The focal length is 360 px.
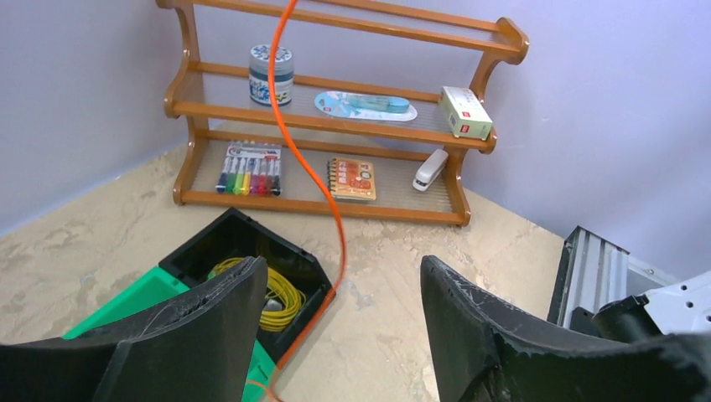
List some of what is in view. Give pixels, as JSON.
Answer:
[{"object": "orange cable", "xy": [295, 151]}]

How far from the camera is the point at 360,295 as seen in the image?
0.526 metres

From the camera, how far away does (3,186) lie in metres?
0.468

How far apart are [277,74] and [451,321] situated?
0.484m

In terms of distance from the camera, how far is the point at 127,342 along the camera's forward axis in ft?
0.201

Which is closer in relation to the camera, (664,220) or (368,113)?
(368,113)

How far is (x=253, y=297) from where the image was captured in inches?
5.09

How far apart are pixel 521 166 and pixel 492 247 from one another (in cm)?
19.0

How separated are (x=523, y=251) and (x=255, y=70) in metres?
0.540

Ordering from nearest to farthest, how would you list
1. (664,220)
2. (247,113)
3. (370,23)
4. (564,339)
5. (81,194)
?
(564,339)
(370,23)
(247,113)
(81,194)
(664,220)

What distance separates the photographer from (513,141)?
0.698m

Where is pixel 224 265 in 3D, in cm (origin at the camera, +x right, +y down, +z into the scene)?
(-18.6, 8.3, 49.0)

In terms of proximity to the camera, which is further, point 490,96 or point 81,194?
point 490,96

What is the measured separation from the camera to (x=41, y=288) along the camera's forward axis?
44.8 centimetres

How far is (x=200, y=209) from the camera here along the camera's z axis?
1.900 ft

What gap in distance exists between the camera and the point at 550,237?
688mm

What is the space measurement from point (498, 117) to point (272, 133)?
17.60 inches

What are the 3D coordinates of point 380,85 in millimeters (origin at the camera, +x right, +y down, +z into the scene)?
(37, -228, 693)
